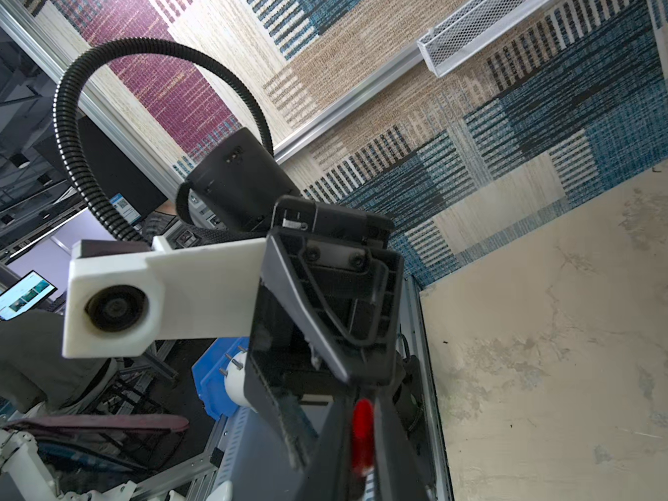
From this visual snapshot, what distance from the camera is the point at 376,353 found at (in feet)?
0.399

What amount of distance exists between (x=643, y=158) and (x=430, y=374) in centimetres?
57.0

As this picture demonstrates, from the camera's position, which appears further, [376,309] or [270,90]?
[270,90]

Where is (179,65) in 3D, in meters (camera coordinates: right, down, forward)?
(-0.270, -0.307, 0.601)

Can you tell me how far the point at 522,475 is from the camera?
38.9cm

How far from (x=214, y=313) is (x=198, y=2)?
582mm

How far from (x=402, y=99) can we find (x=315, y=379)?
0.551 m

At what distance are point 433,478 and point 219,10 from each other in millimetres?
731

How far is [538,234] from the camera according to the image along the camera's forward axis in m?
0.611

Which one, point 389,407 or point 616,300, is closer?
point 389,407

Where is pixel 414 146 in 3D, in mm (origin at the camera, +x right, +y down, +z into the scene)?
(160, -191, 634)

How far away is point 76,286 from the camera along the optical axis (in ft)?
0.433

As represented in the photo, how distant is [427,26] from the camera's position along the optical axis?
0.528 m

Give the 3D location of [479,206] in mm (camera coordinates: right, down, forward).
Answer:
(310, -88, 681)

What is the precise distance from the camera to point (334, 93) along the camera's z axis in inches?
23.54

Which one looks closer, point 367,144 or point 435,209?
point 367,144

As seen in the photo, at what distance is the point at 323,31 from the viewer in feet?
1.802

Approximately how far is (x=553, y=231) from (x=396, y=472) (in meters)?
0.663

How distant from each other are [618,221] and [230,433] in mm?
890

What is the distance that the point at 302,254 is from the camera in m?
0.154

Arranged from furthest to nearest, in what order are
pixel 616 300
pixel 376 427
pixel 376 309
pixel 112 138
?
1. pixel 112 138
2. pixel 616 300
3. pixel 376 309
4. pixel 376 427

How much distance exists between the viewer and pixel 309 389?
0.507 feet

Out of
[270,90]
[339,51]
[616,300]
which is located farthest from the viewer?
[270,90]
